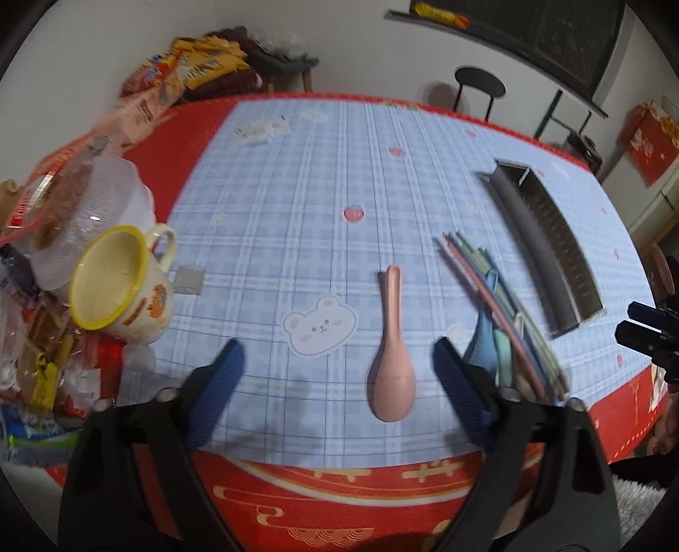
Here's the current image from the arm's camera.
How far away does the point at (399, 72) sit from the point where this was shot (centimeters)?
approx. 94.7 cm
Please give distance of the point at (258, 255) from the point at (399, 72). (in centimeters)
approx. 120.7 cm
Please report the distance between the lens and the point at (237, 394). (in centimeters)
approx. 20.0 cm
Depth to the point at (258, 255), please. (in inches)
approx. 10.6 in
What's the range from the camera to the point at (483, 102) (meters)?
approx. 1.007 m
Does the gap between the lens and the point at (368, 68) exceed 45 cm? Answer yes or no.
yes
